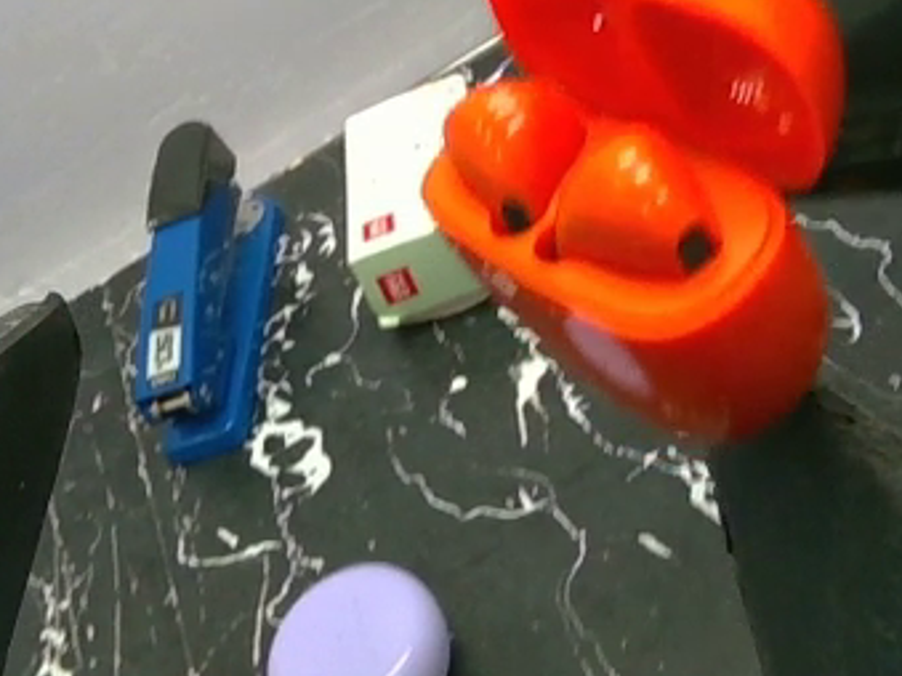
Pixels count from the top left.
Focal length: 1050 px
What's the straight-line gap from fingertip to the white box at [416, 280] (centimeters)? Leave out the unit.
22.1
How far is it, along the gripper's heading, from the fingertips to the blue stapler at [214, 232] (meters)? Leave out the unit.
0.182
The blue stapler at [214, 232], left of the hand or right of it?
left
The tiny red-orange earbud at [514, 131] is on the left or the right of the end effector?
right
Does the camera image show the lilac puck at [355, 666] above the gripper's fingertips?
no
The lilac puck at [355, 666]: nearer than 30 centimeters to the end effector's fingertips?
yes
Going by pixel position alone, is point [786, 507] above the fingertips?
no
